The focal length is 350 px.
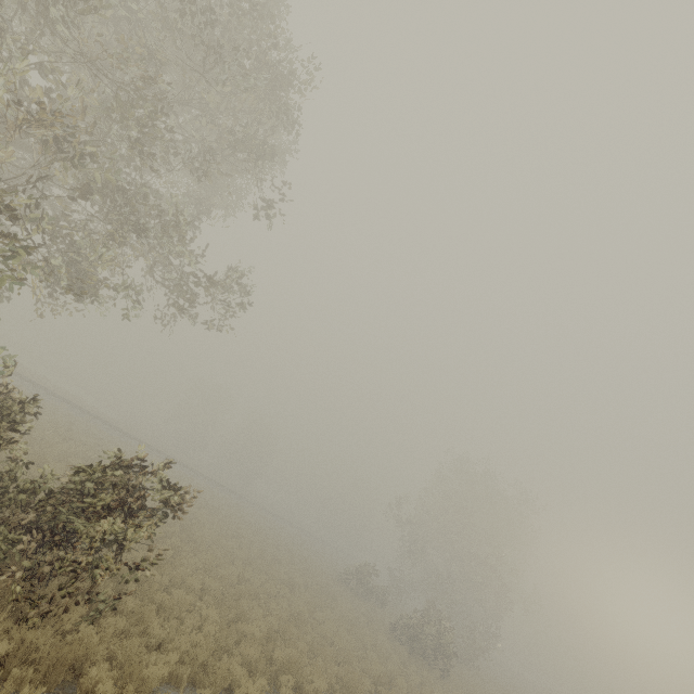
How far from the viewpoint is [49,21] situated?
281 inches

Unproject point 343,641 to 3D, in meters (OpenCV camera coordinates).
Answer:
(-0.18, 13.60, 16.03)

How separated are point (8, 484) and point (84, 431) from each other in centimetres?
2326

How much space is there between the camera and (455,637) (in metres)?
31.6

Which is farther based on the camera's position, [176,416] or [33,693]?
[176,416]

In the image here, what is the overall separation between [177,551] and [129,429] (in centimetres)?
3486

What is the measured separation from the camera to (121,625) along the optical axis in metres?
7.86

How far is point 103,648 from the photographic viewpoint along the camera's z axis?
685 cm

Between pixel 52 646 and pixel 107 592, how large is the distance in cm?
261

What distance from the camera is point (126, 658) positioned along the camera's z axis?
729 cm

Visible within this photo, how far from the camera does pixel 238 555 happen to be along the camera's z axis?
1916 centimetres

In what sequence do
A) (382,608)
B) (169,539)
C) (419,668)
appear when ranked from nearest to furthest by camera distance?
(169,539), (419,668), (382,608)

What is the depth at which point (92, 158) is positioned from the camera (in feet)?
26.5

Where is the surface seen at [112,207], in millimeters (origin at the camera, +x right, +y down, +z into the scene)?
(-7151, -4245, 10570)

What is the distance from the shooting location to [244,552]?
66.6ft

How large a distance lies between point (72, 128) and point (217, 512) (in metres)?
27.9

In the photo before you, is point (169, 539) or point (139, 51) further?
point (169, 539)

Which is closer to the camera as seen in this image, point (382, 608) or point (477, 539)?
point (382, 608)

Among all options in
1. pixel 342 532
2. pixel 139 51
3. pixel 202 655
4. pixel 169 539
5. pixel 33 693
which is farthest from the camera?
pixel 342 532
